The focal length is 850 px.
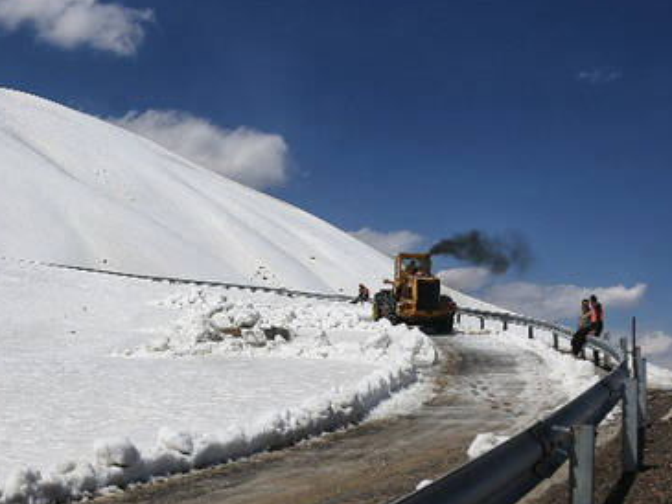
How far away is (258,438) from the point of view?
10915 millimetres

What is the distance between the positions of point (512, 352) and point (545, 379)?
23.0 ft

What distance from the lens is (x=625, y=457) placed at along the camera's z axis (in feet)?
29.2

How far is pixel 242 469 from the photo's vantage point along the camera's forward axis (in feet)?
31.7

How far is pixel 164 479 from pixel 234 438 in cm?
153

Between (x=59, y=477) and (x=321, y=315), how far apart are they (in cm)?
2587

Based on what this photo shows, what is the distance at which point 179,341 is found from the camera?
21874 mm

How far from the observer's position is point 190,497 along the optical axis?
8.22m

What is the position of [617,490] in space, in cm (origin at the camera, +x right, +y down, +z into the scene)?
(269, 229, 805)

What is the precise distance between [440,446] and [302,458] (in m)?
1.91

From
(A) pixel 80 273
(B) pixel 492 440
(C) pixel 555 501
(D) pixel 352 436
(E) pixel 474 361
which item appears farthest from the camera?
(A) pixel 80 273

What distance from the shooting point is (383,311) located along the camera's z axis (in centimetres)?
3363

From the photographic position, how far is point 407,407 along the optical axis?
49.4 ft

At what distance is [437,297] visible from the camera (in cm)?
3299

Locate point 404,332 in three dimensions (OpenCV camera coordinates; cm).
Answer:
(206, 249, 2587)

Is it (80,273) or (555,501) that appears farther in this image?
(80,273)

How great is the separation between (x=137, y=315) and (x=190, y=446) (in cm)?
2409

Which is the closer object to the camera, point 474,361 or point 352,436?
point 352,436

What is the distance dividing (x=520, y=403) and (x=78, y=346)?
13480mm

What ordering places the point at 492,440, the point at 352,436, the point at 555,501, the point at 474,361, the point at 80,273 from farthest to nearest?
the point at 80,273
the point at 474,361
the point at 352,436
the point at 492,440
the point at 555,501

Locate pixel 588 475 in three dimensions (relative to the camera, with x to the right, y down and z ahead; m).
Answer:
(1.68, 1.50, 5.61)

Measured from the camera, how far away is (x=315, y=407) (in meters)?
12.7
